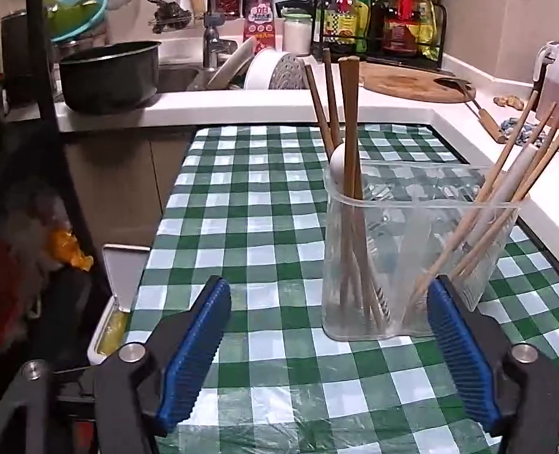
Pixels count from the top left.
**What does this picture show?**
A gripper with blue pads reaches over a table in a kitchen, where a clear plastic holder has chopsticks and other utensils in it.

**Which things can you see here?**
A clear utensil holder with chopsticks, a checked tablecloth, a dark pot, a sink tap, a round wooden board, bottles and a gripper.

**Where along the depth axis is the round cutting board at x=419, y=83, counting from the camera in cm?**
about 77.6 cm

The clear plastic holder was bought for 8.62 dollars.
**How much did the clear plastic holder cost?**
8.62 dollars

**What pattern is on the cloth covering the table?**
Green and white checks

